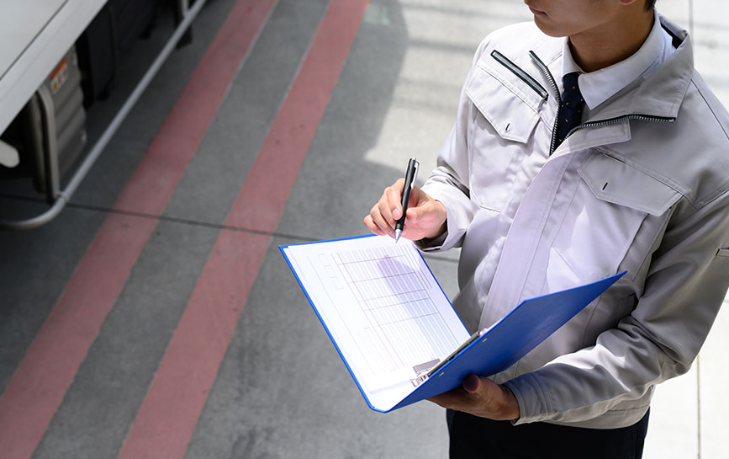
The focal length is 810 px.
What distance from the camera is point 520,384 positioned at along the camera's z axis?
5.37ft

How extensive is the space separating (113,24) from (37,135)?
75 cm

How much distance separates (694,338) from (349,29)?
12.2 feet

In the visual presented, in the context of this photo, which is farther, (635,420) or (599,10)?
(635,420)

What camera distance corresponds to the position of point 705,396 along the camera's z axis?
10.5ft

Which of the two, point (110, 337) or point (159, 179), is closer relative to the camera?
point (110, 337)

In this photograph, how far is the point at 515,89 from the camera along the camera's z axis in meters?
1.67

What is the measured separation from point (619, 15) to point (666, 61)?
0.12 m

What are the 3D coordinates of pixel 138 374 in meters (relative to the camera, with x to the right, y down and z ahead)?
(-0.89, 0.57, 3.21)

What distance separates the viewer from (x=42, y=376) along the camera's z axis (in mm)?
3187

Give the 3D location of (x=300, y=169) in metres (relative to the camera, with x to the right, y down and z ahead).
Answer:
(-0.32, -0.30, 4.05)

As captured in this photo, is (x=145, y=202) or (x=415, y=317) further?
(x=145, y=202)

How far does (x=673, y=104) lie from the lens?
1.43m

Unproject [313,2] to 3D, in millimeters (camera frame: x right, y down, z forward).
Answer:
(-322, -1425, 5111)

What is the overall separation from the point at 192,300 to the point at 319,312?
1892 mm

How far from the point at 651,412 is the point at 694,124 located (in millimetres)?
1958

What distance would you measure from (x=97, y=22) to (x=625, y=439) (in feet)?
9.20

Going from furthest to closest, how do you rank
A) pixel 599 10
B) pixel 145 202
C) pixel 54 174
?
pixel 145 202, pixel 54 174, pixel 599 10

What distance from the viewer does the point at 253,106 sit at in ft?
14.4

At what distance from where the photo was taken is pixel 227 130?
4.24 meters

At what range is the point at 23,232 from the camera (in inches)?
145

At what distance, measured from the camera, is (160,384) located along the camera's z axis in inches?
125

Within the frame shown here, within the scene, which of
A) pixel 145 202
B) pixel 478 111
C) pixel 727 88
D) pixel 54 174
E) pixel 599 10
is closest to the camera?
pixel 599 10
